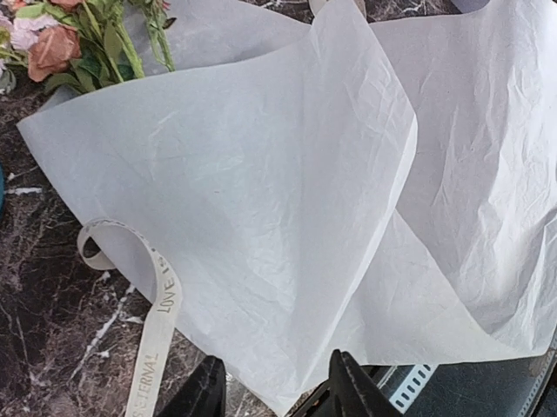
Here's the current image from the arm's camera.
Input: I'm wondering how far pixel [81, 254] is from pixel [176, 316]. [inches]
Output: around 3.6 inches
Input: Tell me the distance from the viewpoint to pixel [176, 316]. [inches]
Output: around 8.7 inches
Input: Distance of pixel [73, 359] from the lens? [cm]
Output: around 20.4 centimeters
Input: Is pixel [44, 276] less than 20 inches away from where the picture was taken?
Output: yes
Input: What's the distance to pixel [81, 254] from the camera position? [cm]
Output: around 20.2 centimeters
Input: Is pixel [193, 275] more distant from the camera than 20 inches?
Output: no
